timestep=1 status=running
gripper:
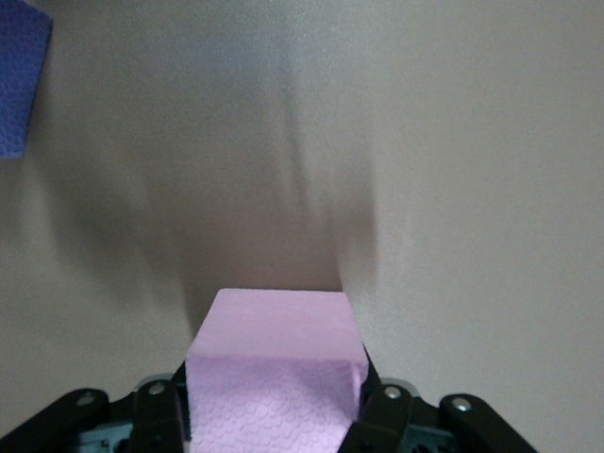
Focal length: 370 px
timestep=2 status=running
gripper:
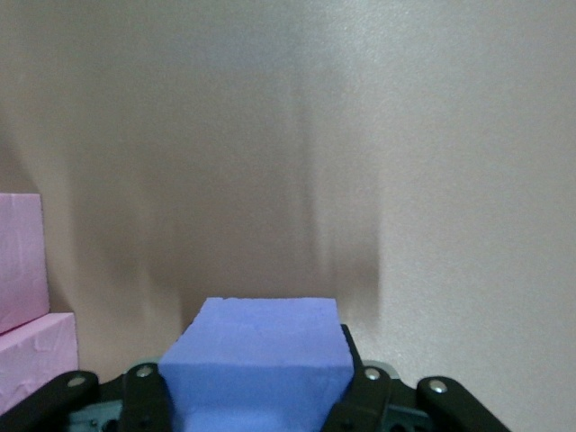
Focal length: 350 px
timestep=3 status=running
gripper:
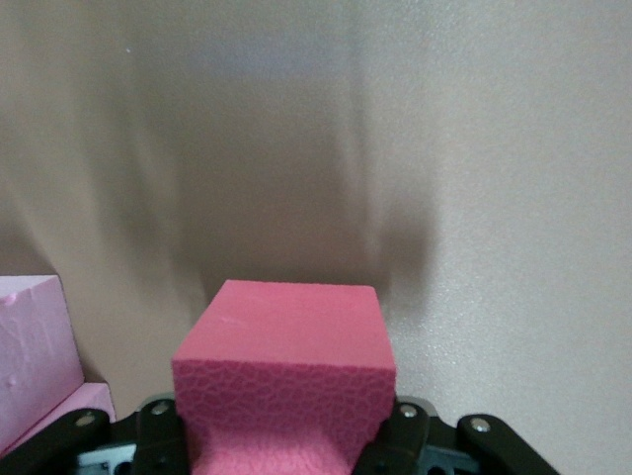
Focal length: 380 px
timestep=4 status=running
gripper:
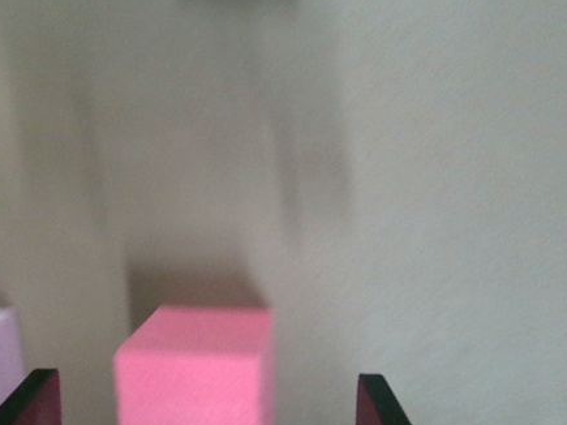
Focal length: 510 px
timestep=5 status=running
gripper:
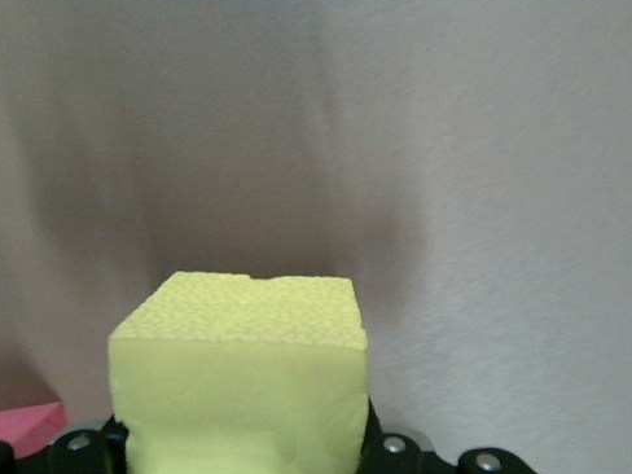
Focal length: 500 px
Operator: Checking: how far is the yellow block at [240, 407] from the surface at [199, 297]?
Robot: 3.7 centimetres
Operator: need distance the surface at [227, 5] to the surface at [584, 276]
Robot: 15.6 centimetres
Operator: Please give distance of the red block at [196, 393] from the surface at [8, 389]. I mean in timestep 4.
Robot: 13.4 centimetres
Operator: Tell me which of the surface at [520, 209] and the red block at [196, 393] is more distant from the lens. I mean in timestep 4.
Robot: the surface at [520, 209]
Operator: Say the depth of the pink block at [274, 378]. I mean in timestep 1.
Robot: 11.6 centimetres
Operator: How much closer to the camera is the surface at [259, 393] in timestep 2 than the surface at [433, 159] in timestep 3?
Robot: 4.3 centimetres
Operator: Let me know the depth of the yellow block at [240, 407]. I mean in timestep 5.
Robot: 11.3 centimetres
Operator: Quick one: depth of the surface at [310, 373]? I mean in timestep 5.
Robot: 11.2 centimetres
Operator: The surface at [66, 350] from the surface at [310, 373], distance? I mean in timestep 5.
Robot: 13.4 centimetres
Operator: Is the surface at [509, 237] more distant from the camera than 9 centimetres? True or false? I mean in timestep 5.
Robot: true
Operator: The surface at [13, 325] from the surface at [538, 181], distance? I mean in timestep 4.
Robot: 27.6 centimetres
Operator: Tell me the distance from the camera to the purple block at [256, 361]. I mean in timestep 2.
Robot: 10.8 centimetres
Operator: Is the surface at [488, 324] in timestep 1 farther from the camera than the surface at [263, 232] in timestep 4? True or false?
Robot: false
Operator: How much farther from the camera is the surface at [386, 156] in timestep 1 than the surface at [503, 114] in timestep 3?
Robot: 2.5 centimetres
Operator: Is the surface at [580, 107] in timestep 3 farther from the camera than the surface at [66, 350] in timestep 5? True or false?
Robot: false
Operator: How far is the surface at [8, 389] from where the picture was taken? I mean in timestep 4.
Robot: 25.4 centimetres
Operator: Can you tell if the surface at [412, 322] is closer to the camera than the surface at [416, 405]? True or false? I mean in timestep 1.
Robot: false
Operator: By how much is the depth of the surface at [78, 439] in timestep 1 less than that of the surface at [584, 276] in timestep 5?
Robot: 8.1 centimetres
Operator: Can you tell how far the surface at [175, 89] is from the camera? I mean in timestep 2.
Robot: 16.1 centimetres
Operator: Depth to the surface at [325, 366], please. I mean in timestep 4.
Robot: 26.0 centimetres
